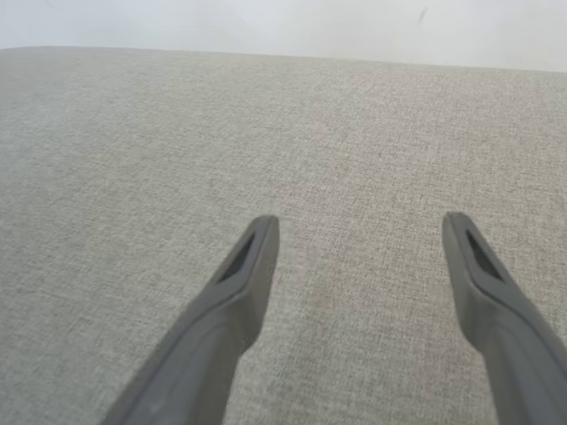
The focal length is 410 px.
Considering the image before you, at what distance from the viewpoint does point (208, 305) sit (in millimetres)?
84

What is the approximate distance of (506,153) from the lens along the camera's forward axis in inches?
7.55

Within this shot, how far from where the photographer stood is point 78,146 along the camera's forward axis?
0.26 meters

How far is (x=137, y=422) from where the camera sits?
63 mm

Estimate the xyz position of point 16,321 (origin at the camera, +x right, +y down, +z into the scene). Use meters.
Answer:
(-0.098, 0.041, 0.173)

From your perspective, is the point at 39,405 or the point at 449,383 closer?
the point at 449,383

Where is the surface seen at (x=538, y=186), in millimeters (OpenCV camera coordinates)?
(116, -12, 169)

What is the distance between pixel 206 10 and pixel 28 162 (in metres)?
0.41

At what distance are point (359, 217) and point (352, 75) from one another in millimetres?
175

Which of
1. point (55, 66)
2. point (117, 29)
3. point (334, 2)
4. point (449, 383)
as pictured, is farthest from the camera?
point (117, 29)

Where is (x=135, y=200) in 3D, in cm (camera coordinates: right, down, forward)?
(-6.8, -0.6, 21.2)

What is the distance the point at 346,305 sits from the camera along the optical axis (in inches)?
5.63

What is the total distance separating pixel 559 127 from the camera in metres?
0.21

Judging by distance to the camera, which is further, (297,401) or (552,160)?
(552,160)

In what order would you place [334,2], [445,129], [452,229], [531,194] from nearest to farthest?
[452,229]
[531,194]
[445,129]
[334,2]

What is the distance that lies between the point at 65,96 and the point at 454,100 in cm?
27.9

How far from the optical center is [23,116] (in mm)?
315

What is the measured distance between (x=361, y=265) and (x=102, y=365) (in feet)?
0.31

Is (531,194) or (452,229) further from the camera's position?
(531,194)

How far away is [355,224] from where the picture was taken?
172 mm

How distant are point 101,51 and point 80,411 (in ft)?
1.29

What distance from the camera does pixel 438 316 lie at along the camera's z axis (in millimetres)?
132

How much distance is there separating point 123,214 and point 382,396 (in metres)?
0.14
